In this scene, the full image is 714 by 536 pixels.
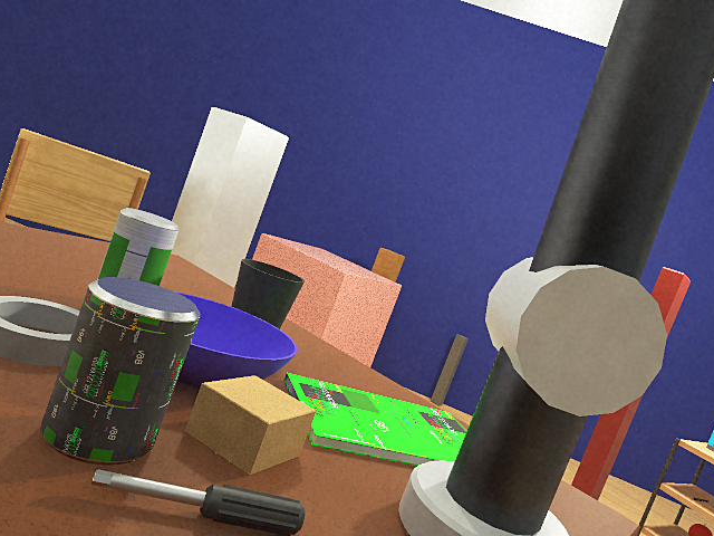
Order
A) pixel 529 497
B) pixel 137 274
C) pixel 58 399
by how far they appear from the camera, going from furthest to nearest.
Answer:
pixel 137 274 → pixel 529 497 → pixel 58 399

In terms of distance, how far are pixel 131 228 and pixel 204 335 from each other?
14.4 centimetres

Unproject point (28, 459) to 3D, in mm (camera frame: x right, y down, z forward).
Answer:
(-202, 118, 370)

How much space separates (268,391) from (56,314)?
0.24m

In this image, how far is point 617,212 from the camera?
39.3 centimetres

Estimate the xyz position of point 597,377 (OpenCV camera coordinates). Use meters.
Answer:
(0.166, 0.076, 0.387)

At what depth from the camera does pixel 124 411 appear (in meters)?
0.38

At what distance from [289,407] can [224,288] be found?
0.59 m

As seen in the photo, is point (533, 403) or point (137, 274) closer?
point (533, 403)

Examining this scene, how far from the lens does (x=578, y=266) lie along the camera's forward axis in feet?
1.30

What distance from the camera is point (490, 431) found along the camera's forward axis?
426 mm

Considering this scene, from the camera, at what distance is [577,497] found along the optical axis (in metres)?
0.64

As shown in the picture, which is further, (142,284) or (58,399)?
(142,284)

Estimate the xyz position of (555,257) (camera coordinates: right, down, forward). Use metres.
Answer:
(0.146, -0.008, 0.414)

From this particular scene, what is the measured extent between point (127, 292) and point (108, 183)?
1.93 meters

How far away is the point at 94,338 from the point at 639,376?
36.2cm

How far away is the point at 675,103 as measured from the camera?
1.263ft

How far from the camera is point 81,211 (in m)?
2.13

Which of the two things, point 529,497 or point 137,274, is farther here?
point 137,274

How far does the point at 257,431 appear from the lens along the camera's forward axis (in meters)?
0.44

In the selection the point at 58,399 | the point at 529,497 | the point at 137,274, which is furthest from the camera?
the point at 137,274

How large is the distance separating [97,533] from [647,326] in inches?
14.23

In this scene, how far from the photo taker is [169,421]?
1.578 feet
